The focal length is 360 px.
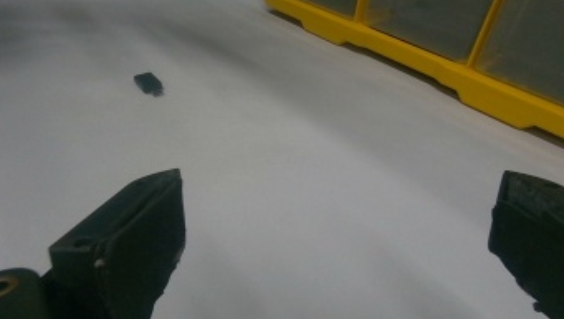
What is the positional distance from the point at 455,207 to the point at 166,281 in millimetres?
175

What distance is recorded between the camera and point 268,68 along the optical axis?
323 mm

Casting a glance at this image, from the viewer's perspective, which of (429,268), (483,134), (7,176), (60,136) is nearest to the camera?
(429,268)

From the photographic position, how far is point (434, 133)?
260 mm

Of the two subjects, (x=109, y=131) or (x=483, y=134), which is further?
(x=483, y=134)

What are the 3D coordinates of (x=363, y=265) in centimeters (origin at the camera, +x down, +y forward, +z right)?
(5.1, 16.9, 3.9)

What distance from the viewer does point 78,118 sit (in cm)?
24.9

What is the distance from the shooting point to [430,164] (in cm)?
23.1

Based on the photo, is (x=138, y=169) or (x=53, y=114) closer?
(x=138, y=169)

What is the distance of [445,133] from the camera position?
0.262 m

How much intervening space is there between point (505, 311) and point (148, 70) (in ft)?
0.974

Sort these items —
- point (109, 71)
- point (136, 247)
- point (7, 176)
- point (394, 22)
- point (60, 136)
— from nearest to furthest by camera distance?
point (136, 247) < point (7, 176) < point (60, 136) < point (109, 71) < point (394, 22)

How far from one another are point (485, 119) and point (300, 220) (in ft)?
0.620

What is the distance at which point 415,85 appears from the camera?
12.54 inches

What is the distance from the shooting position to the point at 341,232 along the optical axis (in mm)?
184

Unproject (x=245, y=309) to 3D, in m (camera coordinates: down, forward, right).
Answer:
(0.063, 0.150, -0.015)

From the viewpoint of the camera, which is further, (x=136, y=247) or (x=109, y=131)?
(x=109, y=131)

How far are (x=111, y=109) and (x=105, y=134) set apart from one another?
30 mm

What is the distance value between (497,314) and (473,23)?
0.225 m

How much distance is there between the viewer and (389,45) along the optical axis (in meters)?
0.334

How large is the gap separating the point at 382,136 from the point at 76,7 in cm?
36.3

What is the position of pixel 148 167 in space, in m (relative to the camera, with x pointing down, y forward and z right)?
(0.005, 0.215, -0.078)

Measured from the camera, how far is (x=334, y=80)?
314 mm
